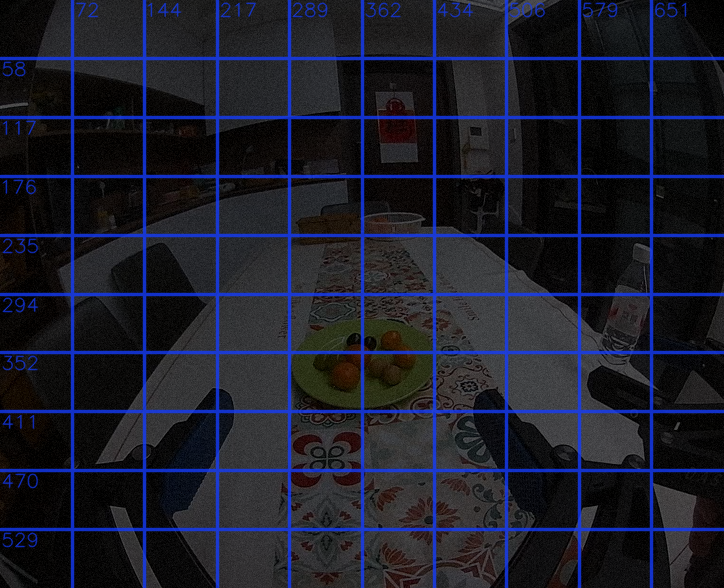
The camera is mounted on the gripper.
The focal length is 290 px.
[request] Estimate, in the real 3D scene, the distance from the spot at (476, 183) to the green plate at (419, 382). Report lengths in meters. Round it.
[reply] 2.2 m
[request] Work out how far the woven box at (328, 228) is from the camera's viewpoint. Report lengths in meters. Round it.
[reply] 1.2 m
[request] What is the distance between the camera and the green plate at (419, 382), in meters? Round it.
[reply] 0.4 m
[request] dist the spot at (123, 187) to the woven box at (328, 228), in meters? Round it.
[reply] 1.3 m
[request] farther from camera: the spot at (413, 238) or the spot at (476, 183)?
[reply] the spot at (476, 183)
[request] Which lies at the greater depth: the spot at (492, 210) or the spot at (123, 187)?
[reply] the spot at (492, 210)
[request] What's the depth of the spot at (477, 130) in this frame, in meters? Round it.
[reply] 2.1 m
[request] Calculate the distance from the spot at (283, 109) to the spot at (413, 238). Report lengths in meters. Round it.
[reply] 1.4 m
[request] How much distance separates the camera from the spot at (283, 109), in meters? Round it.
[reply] 1.7 m
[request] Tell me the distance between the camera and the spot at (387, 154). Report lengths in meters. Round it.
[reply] 2.4 m
